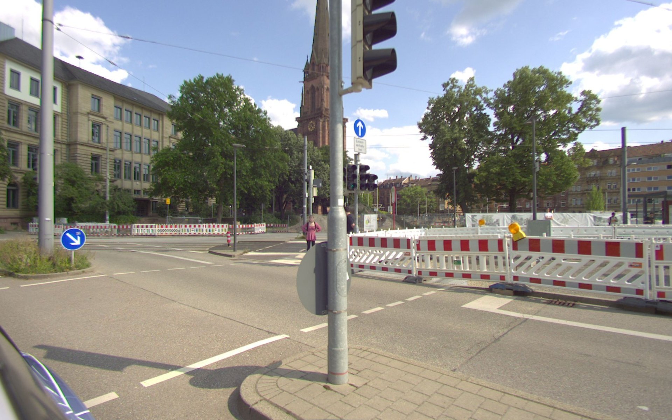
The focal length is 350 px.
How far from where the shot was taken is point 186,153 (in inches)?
1949

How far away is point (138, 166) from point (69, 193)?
61.3 feet

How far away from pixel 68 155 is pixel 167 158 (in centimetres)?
1595

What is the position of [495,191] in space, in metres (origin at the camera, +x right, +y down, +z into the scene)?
(22.40, -2.26, 47.39)

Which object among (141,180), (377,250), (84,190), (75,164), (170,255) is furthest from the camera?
(141,180)

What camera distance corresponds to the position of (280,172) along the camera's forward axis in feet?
163

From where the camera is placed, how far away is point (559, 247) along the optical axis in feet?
21.3

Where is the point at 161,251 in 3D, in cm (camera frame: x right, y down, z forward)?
(-883, 218, 1828)

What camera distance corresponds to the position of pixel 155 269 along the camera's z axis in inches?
434

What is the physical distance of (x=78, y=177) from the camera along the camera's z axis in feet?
134

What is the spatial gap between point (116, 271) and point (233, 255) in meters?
5.14

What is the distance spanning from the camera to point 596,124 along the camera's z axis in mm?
43578

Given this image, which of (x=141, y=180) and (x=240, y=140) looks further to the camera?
(x=141, y=180)

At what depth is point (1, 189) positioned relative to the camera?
3873cm

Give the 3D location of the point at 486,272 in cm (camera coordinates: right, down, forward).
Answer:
(466, 185, 1044)

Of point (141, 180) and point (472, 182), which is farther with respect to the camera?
point (141, 180)

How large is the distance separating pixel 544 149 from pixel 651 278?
38.6 metres

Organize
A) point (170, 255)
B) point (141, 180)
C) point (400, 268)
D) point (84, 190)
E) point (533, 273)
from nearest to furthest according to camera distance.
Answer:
1. point (533, 273)
2. point (400, 268)
3. point (170, 255)
4. point (84, 190)
5. point (141, 180)

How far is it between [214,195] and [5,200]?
2223 centimetres

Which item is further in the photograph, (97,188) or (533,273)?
(97,188)

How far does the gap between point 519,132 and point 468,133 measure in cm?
687

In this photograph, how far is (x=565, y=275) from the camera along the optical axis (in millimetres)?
9658

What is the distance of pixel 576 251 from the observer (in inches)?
248
